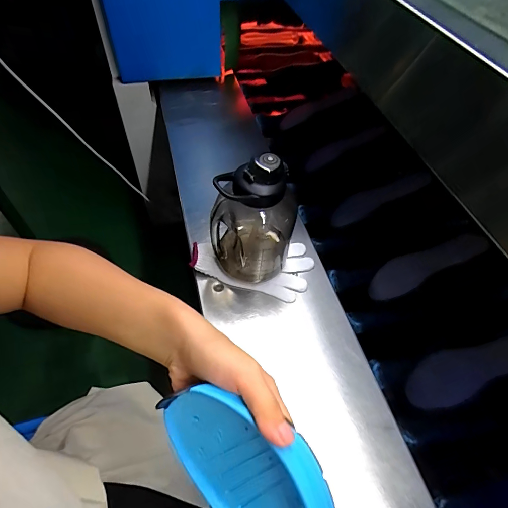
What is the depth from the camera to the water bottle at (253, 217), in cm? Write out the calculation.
Edge pixels: (261, 153), (261, 282)
True span parallel to the image plane ~ 20.8 cm
Span in pixels = 282 - 153 = 129 px
Focal length ~ 340 px
Distance from the camera = focal length * true span / span in pixels = 340 * 20.8 / 129 = 54.8 cm
